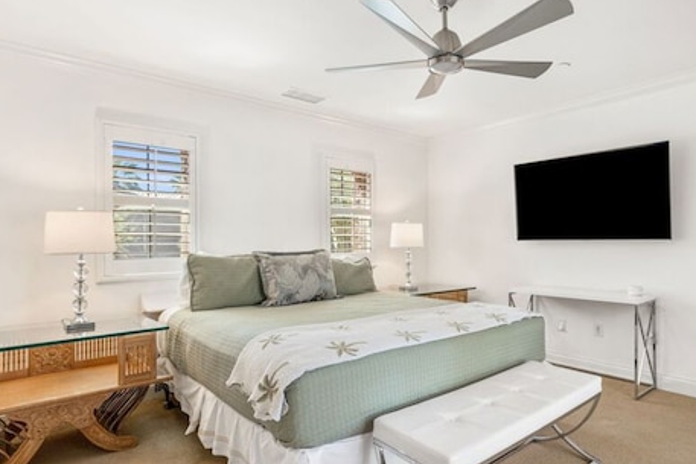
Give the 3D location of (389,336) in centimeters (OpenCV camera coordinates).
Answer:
(20, 49, 209)

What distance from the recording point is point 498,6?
7.72 feet

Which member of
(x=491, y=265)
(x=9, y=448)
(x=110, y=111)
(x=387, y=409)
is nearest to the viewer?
(x=387, y=409)

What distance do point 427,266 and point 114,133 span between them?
3.45m

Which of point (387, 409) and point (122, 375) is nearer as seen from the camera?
point (387, 409)

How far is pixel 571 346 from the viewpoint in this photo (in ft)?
13.1

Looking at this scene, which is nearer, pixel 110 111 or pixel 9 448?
pixel 9 448

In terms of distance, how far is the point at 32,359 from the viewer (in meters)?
2.80

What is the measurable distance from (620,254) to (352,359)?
293 cm

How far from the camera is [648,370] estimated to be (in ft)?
11.4

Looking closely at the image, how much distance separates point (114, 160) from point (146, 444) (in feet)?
6.42

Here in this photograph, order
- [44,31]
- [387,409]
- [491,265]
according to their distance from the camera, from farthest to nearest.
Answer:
[491,265] → [44,31] → [387,409]

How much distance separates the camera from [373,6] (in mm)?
1830

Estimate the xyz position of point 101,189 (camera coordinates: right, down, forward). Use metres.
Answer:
(-1.72, -0.30, 3.35)

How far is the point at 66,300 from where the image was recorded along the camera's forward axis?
126 inches

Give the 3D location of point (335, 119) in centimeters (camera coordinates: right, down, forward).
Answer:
(-10, -112, 455)

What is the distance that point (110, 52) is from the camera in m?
3.13

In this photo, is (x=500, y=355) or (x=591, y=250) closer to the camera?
(x=500, y=355)

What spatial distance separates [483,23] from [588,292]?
2350mm

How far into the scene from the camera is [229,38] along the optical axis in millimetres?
2885

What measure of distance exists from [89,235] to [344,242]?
7.78ft

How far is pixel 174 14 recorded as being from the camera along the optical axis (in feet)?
8.55

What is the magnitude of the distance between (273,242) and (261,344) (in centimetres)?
212
